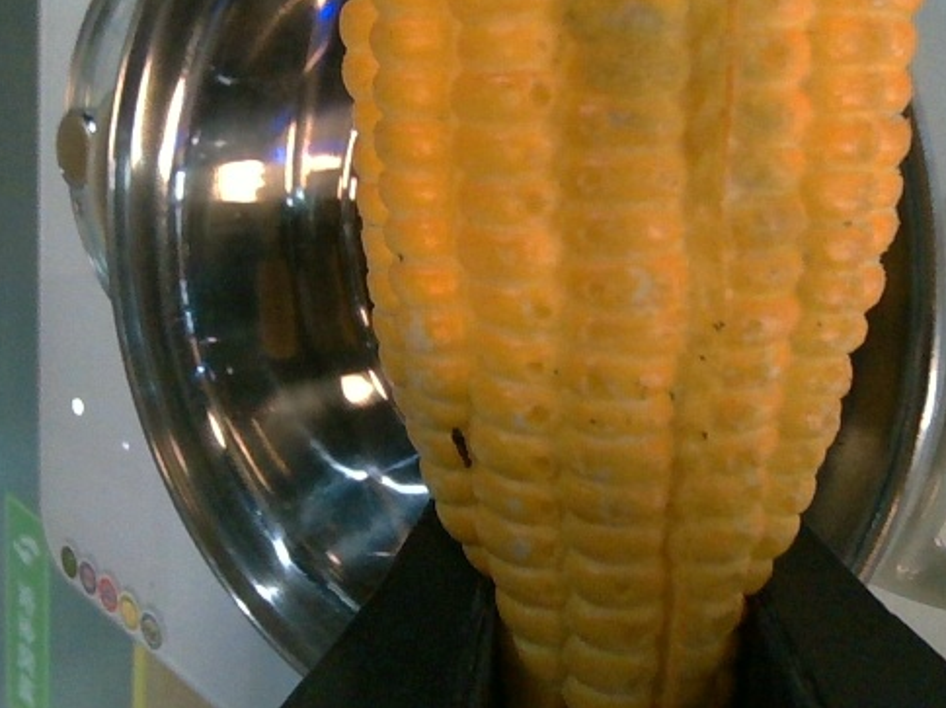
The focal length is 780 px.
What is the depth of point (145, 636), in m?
0.555
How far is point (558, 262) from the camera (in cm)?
6.0
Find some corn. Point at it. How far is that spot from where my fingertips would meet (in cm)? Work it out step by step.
Where the fingertips would meet: pixel (592, 425), depth ≈ 10.0 cm
Corn: pixel (629, 32), depth ≈ 5.7 cm
Forward = object depth - fingertip depth = 5.7 - 10.0 = -4.3 cm
Right of the fingertips ≈ -0.1 cm
Down from the fingertips ≈ -3.9 cm
Total distance = sqrt(forward^2 + right^2 + down^2) = sqrt((-4.3)^2 + (-0.1)^2 + (-3.9)^2) = 5.8 cm
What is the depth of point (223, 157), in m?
0.244
